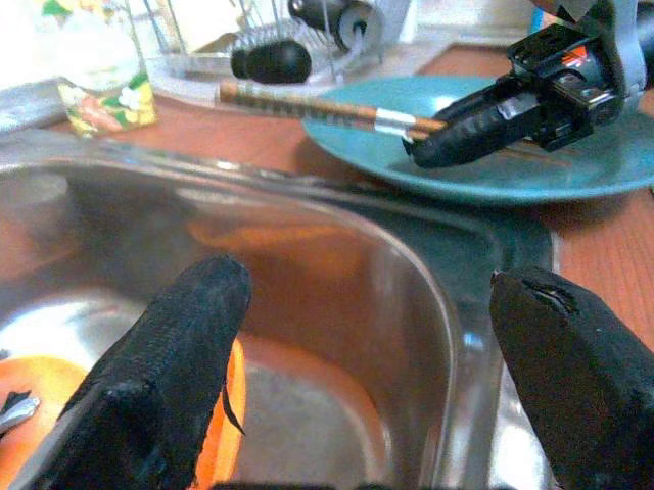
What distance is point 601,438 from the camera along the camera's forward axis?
0.062 meters

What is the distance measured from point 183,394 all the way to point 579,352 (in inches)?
2.54

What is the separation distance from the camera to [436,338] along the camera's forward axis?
177 millimetres

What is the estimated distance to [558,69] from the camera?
0.650 feet

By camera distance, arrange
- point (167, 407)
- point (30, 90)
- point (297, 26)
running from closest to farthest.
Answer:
point (167, 407)
point (30, 90)
point (297, 26)

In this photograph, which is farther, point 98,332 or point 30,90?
point 30,90

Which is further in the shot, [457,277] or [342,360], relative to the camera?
[342,360]

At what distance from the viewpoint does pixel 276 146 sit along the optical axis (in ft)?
1.117

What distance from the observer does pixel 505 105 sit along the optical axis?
0.706ft

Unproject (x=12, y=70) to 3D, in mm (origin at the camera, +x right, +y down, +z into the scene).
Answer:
(-312, -174, 402)

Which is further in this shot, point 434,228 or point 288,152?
point 288,152

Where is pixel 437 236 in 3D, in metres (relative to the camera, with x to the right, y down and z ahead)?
(0.057, -0.006, 0.220)

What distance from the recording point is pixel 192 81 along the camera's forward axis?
1.472 ft

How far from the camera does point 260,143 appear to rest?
1.143ft

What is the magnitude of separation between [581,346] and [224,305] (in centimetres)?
6.5

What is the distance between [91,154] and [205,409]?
12.48 inches

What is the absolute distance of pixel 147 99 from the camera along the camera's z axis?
38.5 cm

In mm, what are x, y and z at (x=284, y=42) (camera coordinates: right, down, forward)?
(-44, -196, 393)

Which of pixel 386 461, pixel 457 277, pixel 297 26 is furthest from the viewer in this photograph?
pixel 297 26

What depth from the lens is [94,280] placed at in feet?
1.215

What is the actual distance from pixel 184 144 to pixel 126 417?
330 millimetres

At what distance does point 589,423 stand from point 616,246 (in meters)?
0.189

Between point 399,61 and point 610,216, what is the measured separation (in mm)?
387
